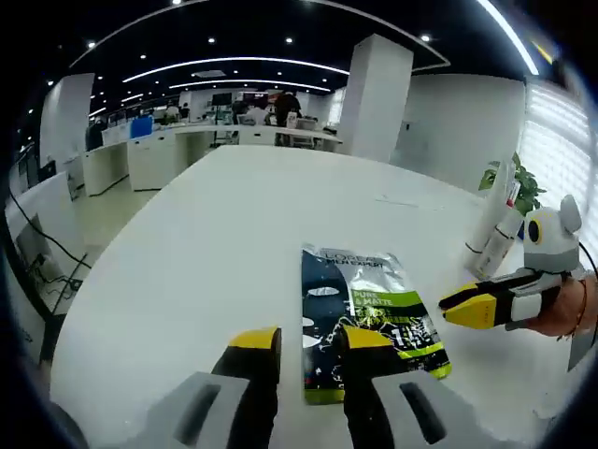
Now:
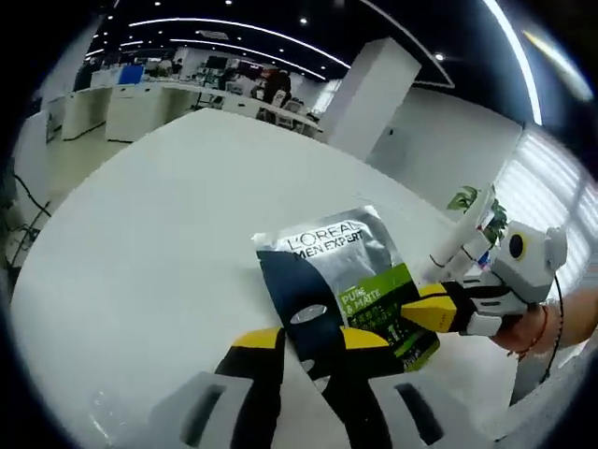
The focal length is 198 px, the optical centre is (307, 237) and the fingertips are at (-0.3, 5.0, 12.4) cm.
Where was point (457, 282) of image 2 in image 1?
[490, 280]
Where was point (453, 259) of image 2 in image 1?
[490, 242]
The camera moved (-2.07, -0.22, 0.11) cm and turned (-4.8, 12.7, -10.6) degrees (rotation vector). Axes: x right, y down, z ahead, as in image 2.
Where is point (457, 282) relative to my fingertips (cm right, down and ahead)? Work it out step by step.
Same point in image 1: (490, 280)
Lens distortion: too large to triangulate
Depth by eye ≈ 15.4 cm
Right of the camera ≈ 15.1 cm
Down from the camera ≈ 4.5 cm
From the fingertips = (right, down, depth) - fingertips = (15.1, 4.5, 15.4) - (-0.3, 5.0, 12.4) = (15.4, -0.5, 3.0) cm
Between the fingers? no
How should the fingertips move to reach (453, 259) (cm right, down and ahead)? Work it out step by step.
Same point in image 1: (490, 242)
Lens distortion: too large to triangulate
Depth by eye ≈ 24.7 cm
Right of the camera ≈ 22.8 cm
Down from the camera ≈ 3.5 cm
From the fingertips = (right, down, depth) - fingertips = (22.8, 3.5, 24.7) - (-0.3, 5.0, 12.4) = (23.1, -1.5, 12.3) cm
Between the fingers? no
